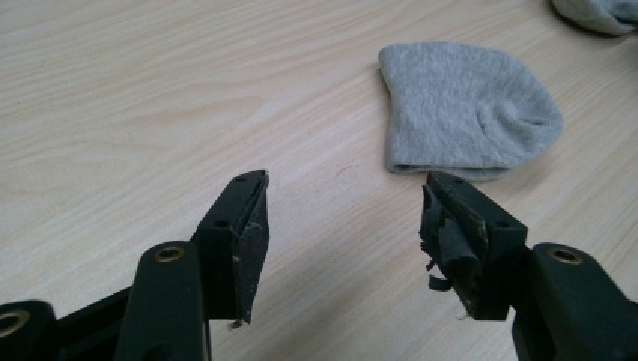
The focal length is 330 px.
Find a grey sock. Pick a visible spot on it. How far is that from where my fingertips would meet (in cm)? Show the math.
Where the fingertips would meet: at (346, 202), depth ≈ 11.4 cm
Grey sock: at (477, 121), depth ≈ 16.7 cm
Ahead = object depth - fingertip depth = 16.7 - 11.4 = 5.3 cm
Right of the fingertips ≈ 7.2 cm
Down from the fingertips ≈ -3.8 cm
Total distance = √(ahead² + right² + down²) = √(5.3² + 7.2² + (-3.8)²) = 9.7 cm
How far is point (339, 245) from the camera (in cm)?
13.5
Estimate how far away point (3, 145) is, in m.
0.143
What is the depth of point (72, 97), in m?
0.161
